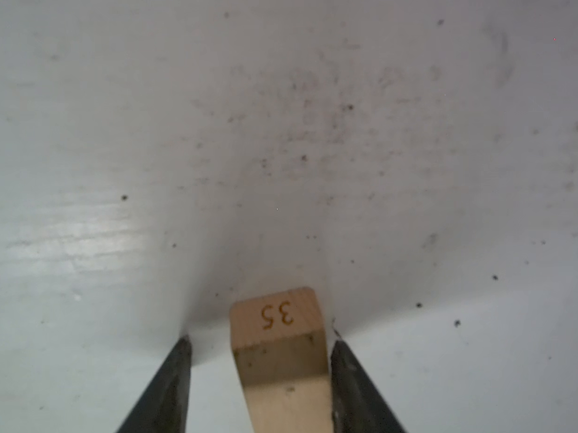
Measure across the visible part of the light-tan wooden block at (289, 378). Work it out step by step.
Physical span ≈ 2.2 cm
Edge pixels: (241, 383), (328, 374)
Span in pixels = √((328 − 241)² + (383 − 374)²) = 87 px
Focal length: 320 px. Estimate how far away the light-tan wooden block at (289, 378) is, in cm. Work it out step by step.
Depth = focal length × physical span ÷ span in pixels = 320 × 2.2 ÷ 87 = 8.1 cm
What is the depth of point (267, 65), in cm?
6.5
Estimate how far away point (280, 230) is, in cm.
8.1
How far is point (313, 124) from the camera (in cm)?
7.1
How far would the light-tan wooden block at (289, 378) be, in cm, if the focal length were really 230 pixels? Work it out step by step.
Depth = focal length × physical span ÷ span in pixels = 230 × 2.2 ÷ 87 = 5.8 cm
